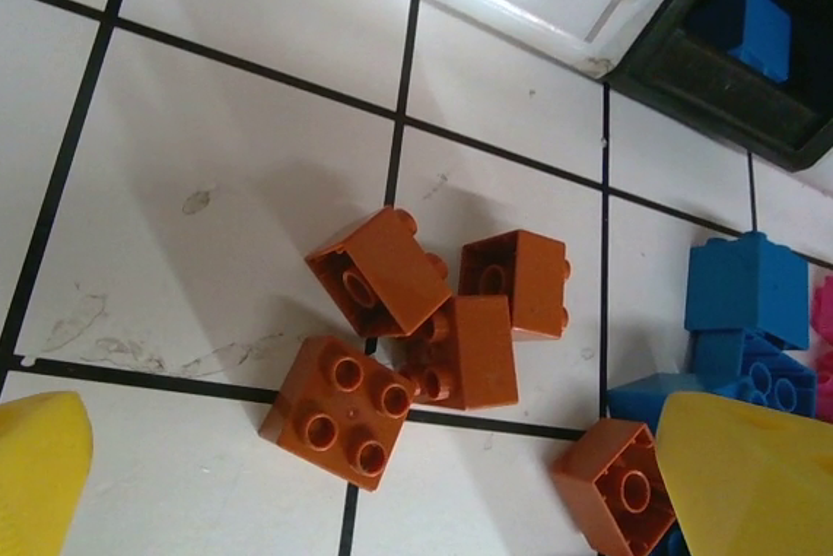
Prompt: If the blue lego @ <747, 283> is going to bump into the orange-brown lego @ <342, 404> by moving sideways, it has to move which way in the picture, right or left?
Response: left

Prompt: Would you disagree or agree with calling it a mistake to say the blue lego @ <747, 283> is right of the gripper from the camera's view?
Response: disagree

Prompt: Someone says the blue lego @ <747, 283> is farther from the camera than the orange-brown lego @ <342, 404>. Are they right?
Response: yes

